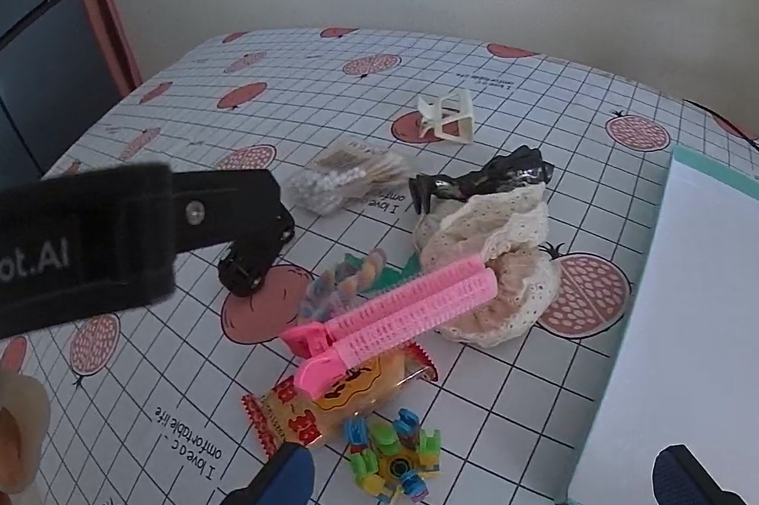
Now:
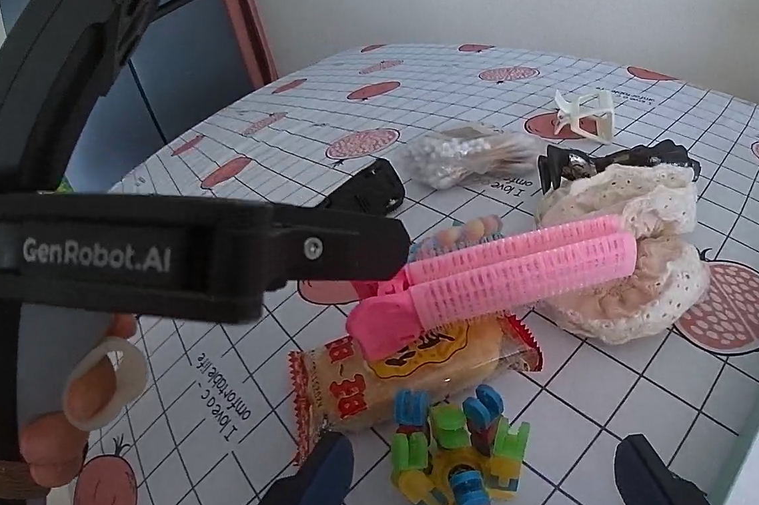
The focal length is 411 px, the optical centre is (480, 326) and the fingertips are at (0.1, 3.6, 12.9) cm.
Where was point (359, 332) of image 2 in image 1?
[304, 385]
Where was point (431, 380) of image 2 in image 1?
[363, 405]
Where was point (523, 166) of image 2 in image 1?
[395, 182]
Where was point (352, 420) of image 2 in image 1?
[312, 445]
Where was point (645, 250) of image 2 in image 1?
[505, 267]
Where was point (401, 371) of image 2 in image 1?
[338, 401]
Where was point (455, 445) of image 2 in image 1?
[393, 452]
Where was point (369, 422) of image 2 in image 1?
[323, 442]
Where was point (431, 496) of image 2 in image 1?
[385, 488]
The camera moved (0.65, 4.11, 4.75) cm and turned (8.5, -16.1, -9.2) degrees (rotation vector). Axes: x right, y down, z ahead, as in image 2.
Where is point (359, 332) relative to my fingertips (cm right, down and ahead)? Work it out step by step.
Same point in image 1: (304, 385)
Lens distortion: small
With the camera's turn undone = (304, 385) rotated by (-8.5, 16.1, 9.2) degrees = (414, 423)
Parallax in y = 423 - 332 = 91 px
Pixels from centre = 423 - 326 = 97 px
Depth = (focal length * move down - pixels from centre * move ahead) / parallax = (411 * 4.11 - 97 * 4.75) / 91 = (1689.21 - 460.75) / 91 = 1228.46 / 91 = 13.5 cm
Right of the camera = (x - centre x) * depth / focal length = (359 - 480) * 13.5 / 411 = -4.0 cm
Down from the camera = (y - centre y) * depth / focal length = (332 - 326) * 13.5 / 411 = 0.2 cm
From the fingertips = (right, down, depth) - fingertips = (-4.0, 0.2, 13.5) - (0.1, 3.6, 12.9) = (-4.1, -3.4, 0.6) cm
Between the fingers? no
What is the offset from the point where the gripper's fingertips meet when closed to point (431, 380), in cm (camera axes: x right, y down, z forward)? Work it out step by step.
Same point in image 1: (363, 405)
Lens distortion: small
With the camera's turn undone = (363, 405) rotated by (-8.5, 16.1, 9.2) degrees = (463, 455)
Parallax in y = 455 - 380 = 75 px
Pixels from centre = 455 - 326 = 129 px
Depth = (focal length * move down - pixels from centre * move ahead) / parallax = (411 * 4.11 - 129 * 4.75) / 75 = (1689.21 - 612.75) / 75 = 1076.46 / 75 = 14.4 cm
Right of the camera = (x - centre x) * depth / focal length = (431 - 480) * 14.4 / 411 = -1.7 cm
Down from the camera = (y - centre y) * depth / focal length = (380 - 326) * 14.4 / 411 = 1.9 cm
From the fingertips = (right, down, depth) - fingertips = (-1.7, 1.9, 14.4) - (0.1, 3.6, 12.9) = (-1.8, -1.7, 1.5) cm
Between the fingers? no
